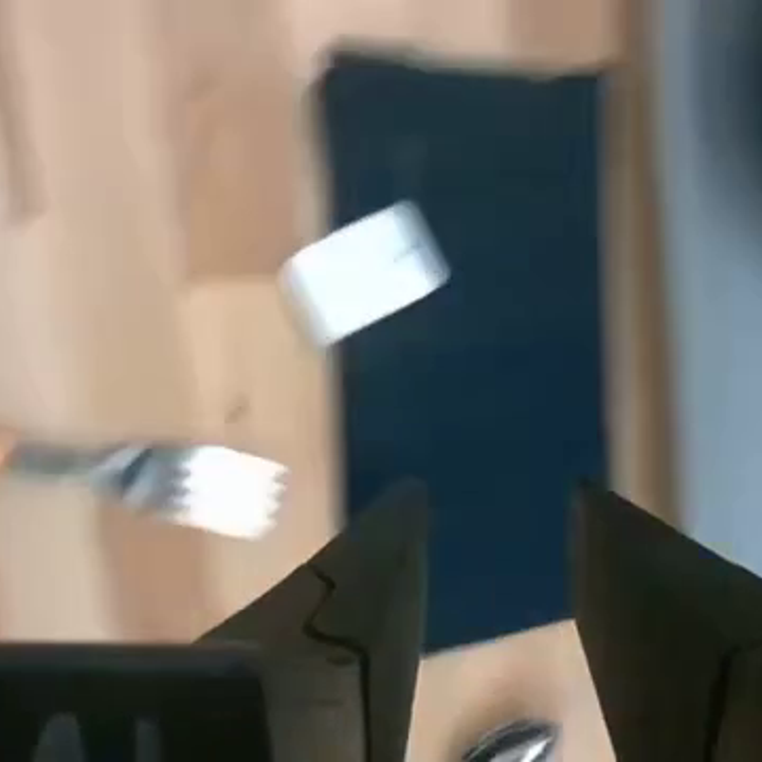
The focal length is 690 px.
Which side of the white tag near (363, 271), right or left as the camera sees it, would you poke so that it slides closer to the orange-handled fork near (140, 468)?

right

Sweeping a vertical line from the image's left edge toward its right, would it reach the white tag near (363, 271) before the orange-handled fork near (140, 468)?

no

